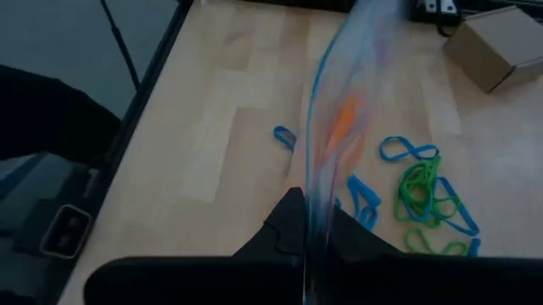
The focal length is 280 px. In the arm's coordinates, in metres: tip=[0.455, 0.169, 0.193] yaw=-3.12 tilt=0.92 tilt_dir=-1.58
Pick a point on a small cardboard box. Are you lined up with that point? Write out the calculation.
Small cardboard box: pixel (495, 45)
Going straight down, the gripper lands at: (278, 275)
Error right in the picture ~ 0.294 m
Error up in the picture ~ 0.281 m
Picture right, in the arm's axes = (cos(yaw), sin(yaw)) = (cos(-3.12), sin(-3.12)) = (-1.000, -0.022)
Picture up, in the arm's axes = (-sin(yaw), cos(yaw)) = (0.022, -1.000)
Move = error right * picture right + error up * picture up = 0.294 * (-1.000, -0.022) + 0.281 * (0.022, -1.000) = (-0.288, -0.287) m
New position = tip + move = (0.455, 0.169) + (-0.288, -0.287) = (0.167, -0.118) m
Length of the move = sqrt((-0.288)**2 + (-0.287)**2) = 0.407 m
Lined up (within 0.02 m)? 0.407 >= 0.02, so no
